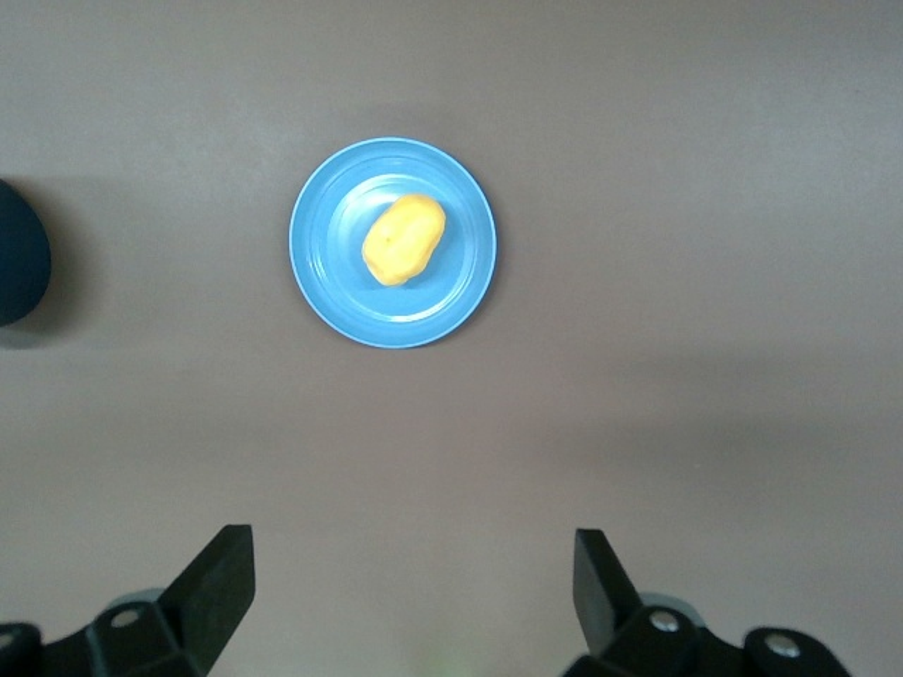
In this image, the light-blue plate at 368,175 sits on the gripper's left.
The remaining forward travel before the fingers are even with the light-blue plate at 368,175 is 386 mm.
Seen from the hand camera, aiming at the light-blue plate at 368,175 calls for a shift up.
